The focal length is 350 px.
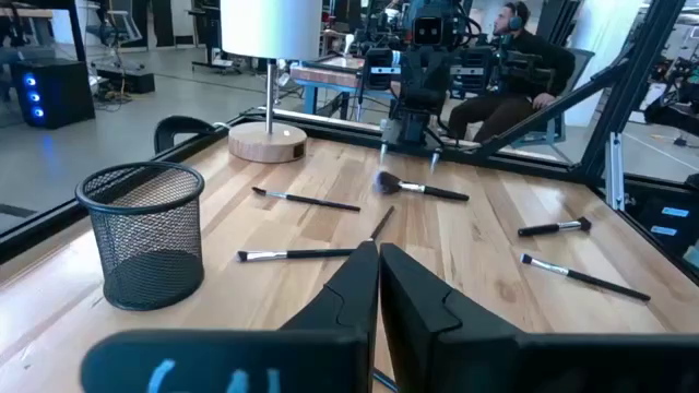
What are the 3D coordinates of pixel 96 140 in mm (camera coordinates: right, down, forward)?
(-2017, -476, 2766)

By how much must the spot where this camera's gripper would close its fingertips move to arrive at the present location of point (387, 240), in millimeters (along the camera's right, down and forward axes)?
(33, 30, 323)

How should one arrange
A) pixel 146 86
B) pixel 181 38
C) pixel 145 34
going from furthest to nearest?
pixel 181 38 > pixel 145 34 > pixel 146 86

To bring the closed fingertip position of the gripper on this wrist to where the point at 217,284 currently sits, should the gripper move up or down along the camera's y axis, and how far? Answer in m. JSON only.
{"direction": "down", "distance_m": 0.059}

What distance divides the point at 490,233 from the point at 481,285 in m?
0.128

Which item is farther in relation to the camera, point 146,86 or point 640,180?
point 146,86

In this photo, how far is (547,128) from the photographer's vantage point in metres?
0.731

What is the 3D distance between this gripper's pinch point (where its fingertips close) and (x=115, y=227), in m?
0.240

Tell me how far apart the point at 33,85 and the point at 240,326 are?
3.649 m

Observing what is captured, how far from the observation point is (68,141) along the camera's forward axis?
269.7 centimetres

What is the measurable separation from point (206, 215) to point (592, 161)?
0.708m

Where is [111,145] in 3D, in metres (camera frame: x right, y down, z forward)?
(-1.860, -0.425, 2.715)

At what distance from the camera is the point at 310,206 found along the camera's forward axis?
0.486 m

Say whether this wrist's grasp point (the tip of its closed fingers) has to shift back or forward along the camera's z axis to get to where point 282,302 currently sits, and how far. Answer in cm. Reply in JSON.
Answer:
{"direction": "forward", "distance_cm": 20.9}

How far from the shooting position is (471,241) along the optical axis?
0.455 m

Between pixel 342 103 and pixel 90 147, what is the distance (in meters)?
1.935

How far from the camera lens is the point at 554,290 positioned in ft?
1.260

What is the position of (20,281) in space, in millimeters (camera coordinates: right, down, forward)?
(-284, 69, 300)

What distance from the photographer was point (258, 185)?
1.721 feet

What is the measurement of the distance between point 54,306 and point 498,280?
0.416 m

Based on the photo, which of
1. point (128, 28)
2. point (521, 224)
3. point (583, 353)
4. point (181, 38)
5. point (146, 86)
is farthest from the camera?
point (181, 38)

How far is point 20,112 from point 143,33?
93.54 inches

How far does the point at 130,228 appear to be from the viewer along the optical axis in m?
0.263

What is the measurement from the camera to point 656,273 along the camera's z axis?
1.445 feet

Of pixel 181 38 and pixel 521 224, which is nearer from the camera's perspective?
pixel 521 224

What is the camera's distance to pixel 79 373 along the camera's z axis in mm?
235

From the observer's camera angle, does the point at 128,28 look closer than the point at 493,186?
No
